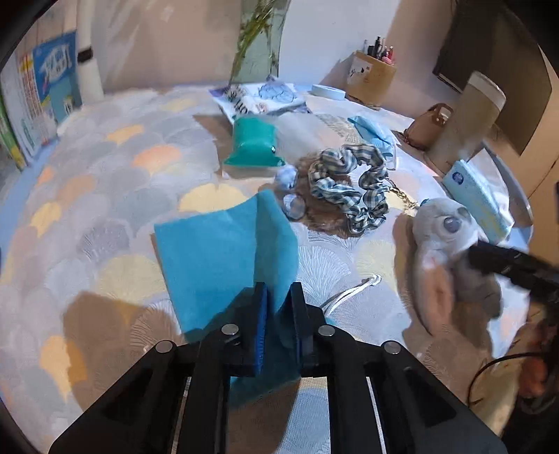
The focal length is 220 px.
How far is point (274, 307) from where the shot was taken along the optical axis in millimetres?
112

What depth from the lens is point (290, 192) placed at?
163mm

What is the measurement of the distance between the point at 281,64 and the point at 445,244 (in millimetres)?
433

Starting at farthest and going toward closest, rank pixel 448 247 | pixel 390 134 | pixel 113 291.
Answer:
1. pixel 390 134
2. pixel 448 247
3. pixel 113 291

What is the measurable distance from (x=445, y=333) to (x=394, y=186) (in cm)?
16.9

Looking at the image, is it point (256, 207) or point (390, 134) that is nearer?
point (256, 207)

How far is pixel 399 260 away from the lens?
0.534 ft

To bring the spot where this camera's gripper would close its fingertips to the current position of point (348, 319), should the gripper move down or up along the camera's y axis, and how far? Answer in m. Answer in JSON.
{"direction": "down", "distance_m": 0.023}

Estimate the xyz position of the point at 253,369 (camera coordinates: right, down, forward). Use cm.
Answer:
(-0.8, 4.7, 6.3)

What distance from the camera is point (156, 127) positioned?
214 mm

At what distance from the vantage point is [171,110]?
0.243m

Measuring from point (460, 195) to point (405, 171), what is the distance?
101 millimetres

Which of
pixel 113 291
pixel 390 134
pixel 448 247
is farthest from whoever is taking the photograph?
pixel 390 134

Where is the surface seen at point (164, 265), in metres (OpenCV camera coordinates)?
(-0.074, 0.022, 0.127)

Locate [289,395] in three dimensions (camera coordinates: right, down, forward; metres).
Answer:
(0.007, 0.094, 0.098)

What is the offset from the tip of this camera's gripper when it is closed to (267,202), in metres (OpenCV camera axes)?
(-0.007, -0.057, 0.024)

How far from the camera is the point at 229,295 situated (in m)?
0.126

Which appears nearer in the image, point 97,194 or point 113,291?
point 113,291

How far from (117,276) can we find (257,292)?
0.101 m

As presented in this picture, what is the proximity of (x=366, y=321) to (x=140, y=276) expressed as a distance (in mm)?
157

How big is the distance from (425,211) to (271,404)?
0.194 m

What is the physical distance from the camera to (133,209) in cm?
14.7

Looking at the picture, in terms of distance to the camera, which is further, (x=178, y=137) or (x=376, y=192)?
(x=178, y=137)

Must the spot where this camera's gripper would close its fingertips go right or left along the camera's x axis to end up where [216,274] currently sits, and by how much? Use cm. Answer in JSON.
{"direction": "left", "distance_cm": 3.9}

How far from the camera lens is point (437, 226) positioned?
0.147 meters

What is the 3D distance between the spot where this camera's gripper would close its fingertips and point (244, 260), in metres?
0.029

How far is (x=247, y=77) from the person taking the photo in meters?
0.300
